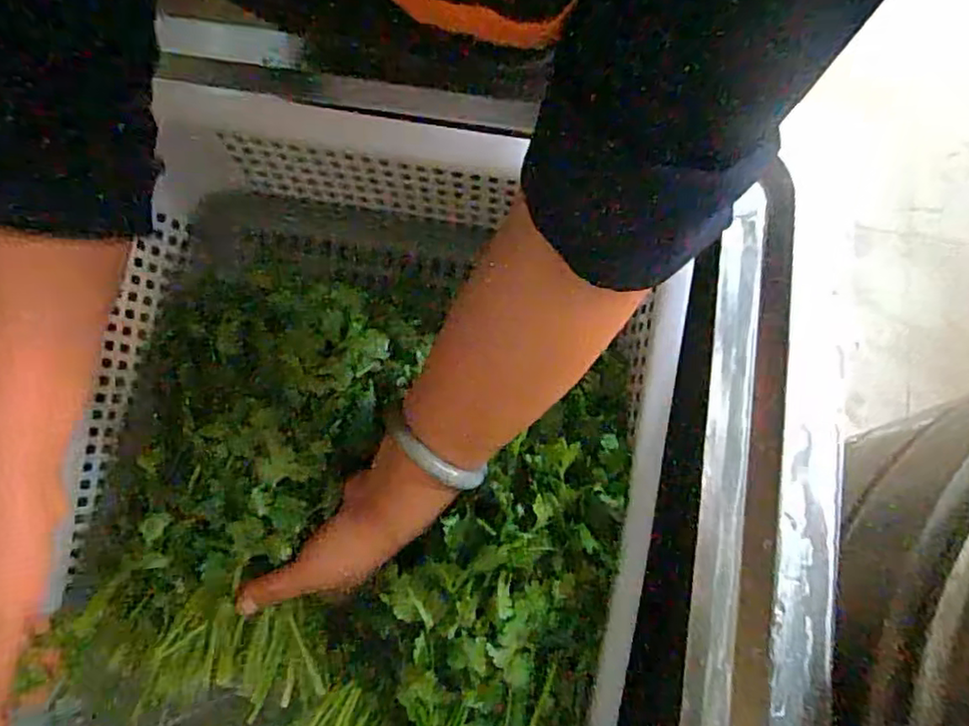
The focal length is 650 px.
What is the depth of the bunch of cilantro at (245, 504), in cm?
43.1
